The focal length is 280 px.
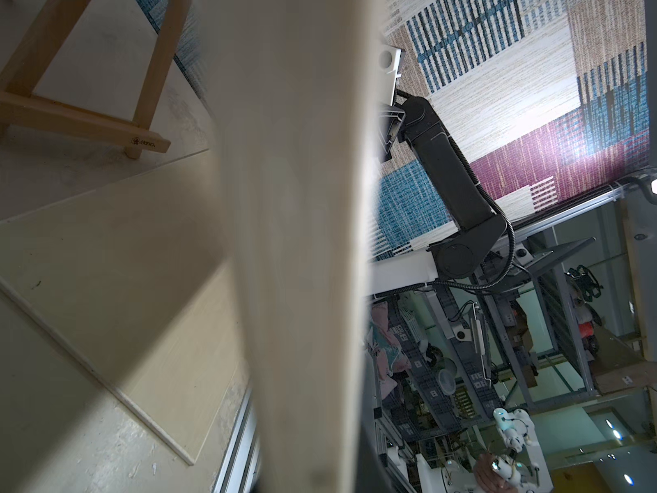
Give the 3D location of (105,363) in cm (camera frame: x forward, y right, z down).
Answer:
(26.7, -21.6, 10.6)

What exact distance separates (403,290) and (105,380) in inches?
17.07

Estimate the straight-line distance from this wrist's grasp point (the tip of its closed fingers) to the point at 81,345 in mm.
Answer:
280

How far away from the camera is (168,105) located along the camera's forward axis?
19.73 inches

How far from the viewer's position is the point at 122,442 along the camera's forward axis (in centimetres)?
25.9

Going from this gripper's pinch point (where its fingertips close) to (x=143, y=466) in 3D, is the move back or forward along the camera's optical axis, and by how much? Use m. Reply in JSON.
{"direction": "forward", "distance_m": 0.170}

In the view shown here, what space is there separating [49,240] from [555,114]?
0.937m

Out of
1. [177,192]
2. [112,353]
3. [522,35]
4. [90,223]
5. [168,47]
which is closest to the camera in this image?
[112,353]

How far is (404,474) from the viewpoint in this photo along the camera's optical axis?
846 mm

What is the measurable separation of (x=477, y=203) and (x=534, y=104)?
375 millimetres

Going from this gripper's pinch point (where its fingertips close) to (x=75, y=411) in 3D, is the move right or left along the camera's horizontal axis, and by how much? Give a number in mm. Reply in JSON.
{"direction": "left", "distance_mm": 217}

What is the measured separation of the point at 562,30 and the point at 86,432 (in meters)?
0.970

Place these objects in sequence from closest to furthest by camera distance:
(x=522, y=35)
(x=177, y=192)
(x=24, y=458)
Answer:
(x=24, y=458) < (x=177, y=192) < (x=522, y=35)

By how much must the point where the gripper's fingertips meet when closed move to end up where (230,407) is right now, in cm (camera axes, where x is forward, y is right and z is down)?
(28.0, -13.2, 15.5)

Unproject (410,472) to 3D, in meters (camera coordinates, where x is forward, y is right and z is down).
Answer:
(0.982, 0.284, 0.737)

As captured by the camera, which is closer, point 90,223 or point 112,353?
point 112,353

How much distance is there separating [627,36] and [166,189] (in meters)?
0.944

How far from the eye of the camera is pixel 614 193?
2.293 feet

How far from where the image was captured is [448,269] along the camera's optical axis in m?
0.482

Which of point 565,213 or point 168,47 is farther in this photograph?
point 565,213

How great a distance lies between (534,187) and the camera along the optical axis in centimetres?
72.9

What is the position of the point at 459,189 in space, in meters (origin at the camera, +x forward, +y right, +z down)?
(0.480, 0.228, -0.094)

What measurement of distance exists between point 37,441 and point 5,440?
19mm

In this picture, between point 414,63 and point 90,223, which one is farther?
point 414,63

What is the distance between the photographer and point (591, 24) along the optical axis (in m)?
0.567

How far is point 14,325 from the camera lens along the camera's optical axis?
0.731 ft

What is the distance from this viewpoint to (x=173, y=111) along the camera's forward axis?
509 mm
